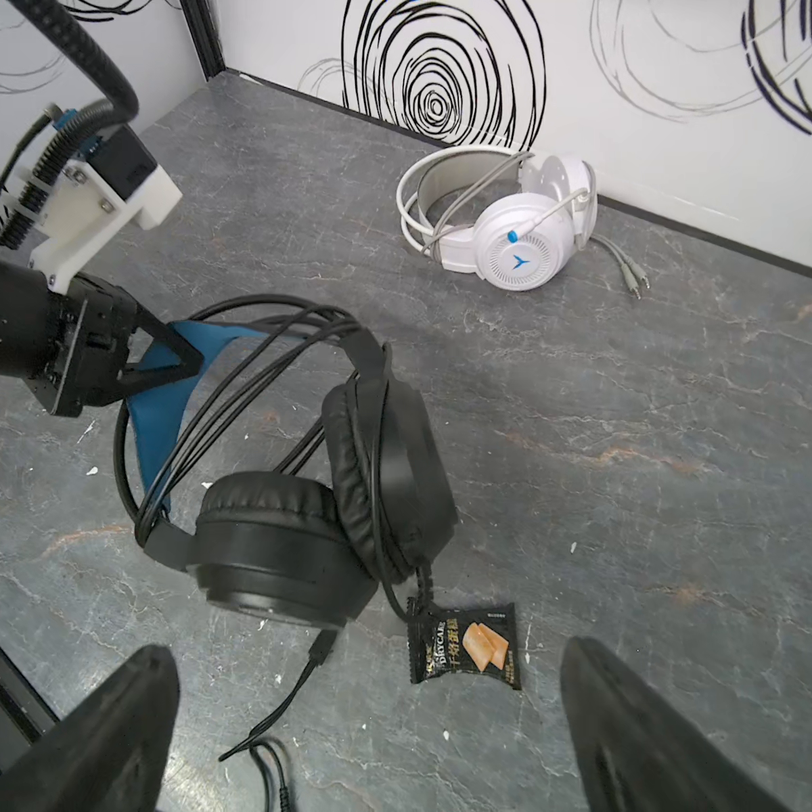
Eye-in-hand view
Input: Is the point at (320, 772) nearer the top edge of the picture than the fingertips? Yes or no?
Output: No
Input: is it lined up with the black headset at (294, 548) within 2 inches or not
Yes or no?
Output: No
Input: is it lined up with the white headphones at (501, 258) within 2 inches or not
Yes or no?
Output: No
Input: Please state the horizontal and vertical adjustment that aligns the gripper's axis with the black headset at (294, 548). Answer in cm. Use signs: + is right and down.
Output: -3.1, +5.9
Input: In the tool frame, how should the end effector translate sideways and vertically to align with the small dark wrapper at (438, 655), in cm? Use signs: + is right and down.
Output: +5.4, +21.1
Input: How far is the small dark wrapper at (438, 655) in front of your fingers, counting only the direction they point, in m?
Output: 0.153
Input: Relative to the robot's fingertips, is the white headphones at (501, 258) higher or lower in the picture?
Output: Higher
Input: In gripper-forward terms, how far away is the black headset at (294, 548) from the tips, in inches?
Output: 3.7
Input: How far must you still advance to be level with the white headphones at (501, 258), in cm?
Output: 40.1
